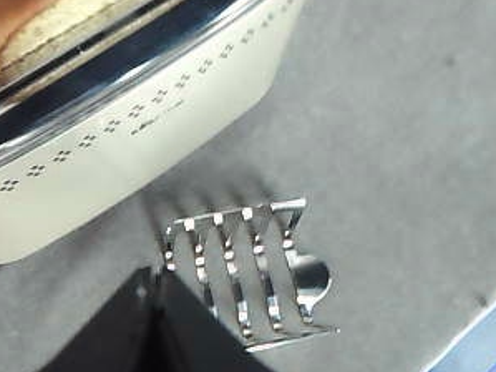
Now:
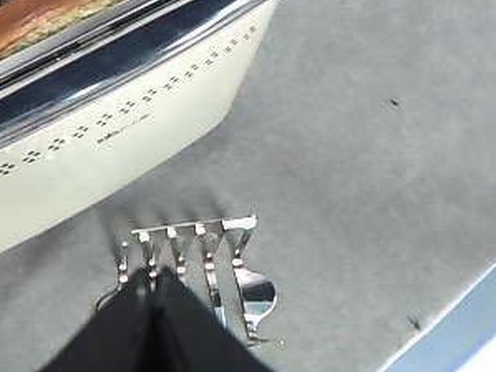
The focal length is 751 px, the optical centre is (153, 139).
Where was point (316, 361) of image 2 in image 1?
[376, 342]
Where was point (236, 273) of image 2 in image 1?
[287, 255]
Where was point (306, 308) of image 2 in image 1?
[362, 288]
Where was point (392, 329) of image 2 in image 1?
[456, 306]
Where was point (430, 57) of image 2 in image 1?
[487, 9]
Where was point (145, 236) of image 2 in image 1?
[190, 224]
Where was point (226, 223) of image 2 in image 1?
[274, 205]
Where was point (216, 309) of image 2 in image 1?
[268, 293]
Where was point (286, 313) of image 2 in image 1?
[341, 294]
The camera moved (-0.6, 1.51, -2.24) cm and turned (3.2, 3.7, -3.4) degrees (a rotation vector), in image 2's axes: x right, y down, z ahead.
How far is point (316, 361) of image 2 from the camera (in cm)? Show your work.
In image 1: (376, 342)
Lens distortion: small
Corrected for the turn = (376, 342) rotated by (-3.2, -3.7, 3.4) degrees = (314, 396)
Disparity in y = 396 - 361 = 35 px
Pixels from centre = 396 - 139 = 257 px
Depth = (focal length * move down - pixels from centre * move ahead) / disparity = (751 * 1.51 - 257 * (-2.24)) / 35 = (1134.01 - (-575.68)) / 35 = 1709.69 / 35 = 48.8 cm
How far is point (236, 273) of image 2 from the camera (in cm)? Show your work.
In image 1: (287, 255)
Lens distortion: small
Corrected for the turn = (287, 255) rotated by (-3.2, -3.7, 3.4) degrees = (230, 303)
Disparity in y = 303 - 273 = 30 px
Pixels from centre = 303 - 139 = 164 px
Depth = (focal length * move down - pixels from centre * move ahead) / disparity = (751 * 1.51 - 164 * (-2.24)) / 30 = (1134.01 - (-367.36)) / 30 = 1501.37 / 30 = 50.0 cm
